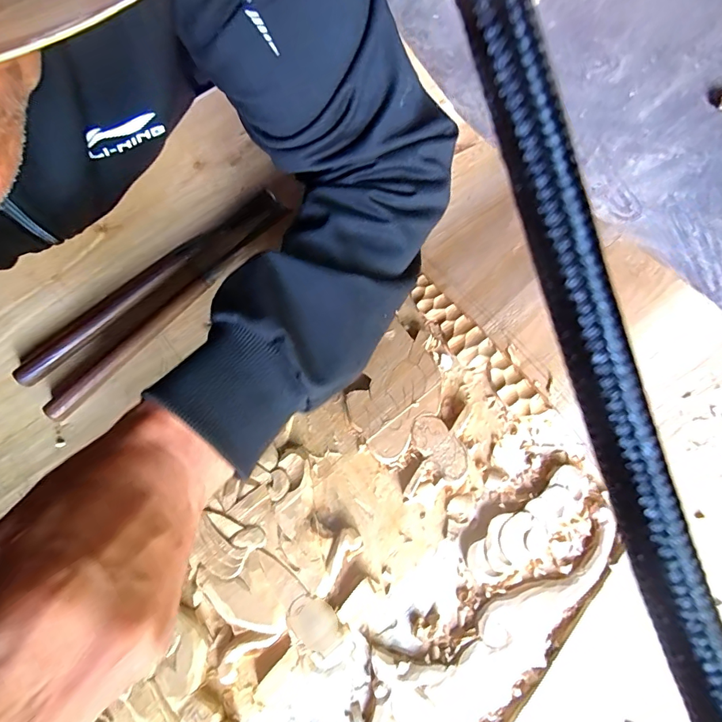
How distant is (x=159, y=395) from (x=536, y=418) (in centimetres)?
24.0

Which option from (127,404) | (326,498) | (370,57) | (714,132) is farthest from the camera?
(714,132)

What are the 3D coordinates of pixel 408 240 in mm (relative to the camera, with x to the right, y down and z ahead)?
(31, -79, 281)

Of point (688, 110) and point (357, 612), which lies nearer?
point (357, 612)

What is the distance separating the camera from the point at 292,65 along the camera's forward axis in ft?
0.722

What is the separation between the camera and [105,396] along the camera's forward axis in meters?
0.353

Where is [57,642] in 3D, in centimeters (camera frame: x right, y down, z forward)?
(-9.5, 8.8, 13.4)

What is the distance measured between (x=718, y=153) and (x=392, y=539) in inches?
52.73

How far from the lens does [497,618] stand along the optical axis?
0.254 metres

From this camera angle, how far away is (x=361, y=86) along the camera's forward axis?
232mm

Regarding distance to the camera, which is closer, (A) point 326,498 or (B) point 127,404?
(A) point 326,498

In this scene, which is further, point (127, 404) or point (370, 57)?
point (127, 404)

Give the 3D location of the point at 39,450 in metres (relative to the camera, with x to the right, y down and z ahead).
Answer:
(-0.258, 0.072, 0.343)

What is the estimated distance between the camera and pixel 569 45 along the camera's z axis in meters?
1.176

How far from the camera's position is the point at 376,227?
265 millimetres

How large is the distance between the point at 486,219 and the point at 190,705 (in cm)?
40.9

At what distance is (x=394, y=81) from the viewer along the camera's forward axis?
0.243m

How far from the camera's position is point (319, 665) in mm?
250

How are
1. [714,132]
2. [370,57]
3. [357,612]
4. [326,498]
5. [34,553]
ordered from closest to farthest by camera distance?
1. [34,553]
2. [370,57]
3. [357,612]
4. [326,498]
5. [714,132]

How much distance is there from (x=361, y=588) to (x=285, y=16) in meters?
0.315

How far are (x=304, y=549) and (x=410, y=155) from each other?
25.6 cm

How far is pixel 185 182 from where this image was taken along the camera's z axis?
1.304 ft

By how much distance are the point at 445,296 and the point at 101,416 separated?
29.8 centimetres
